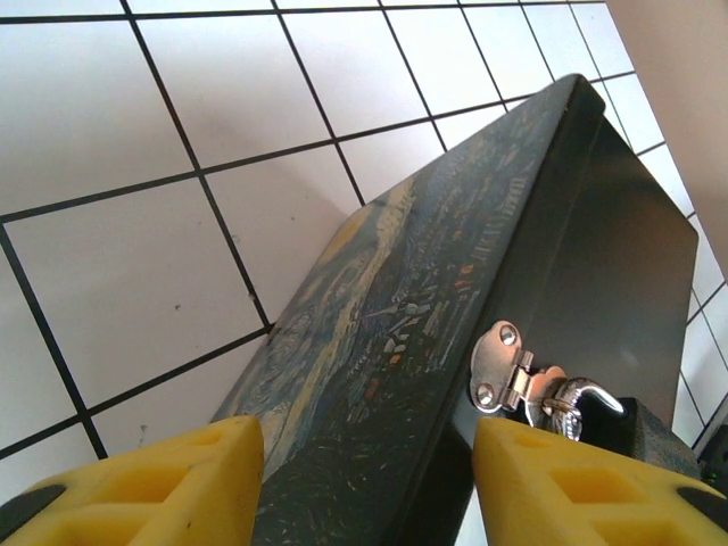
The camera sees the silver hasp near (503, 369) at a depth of 11 centimetres.
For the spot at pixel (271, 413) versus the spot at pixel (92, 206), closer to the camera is the spot at pixel (271, 413).
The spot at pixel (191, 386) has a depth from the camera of 24 centimetres.
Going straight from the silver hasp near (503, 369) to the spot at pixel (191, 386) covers 18 centimetres.
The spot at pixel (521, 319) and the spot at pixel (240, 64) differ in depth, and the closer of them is the spot at pixel (521, 319).
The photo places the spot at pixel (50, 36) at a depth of 24 centimetres.
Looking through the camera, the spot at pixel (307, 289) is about 26 centimetres away.
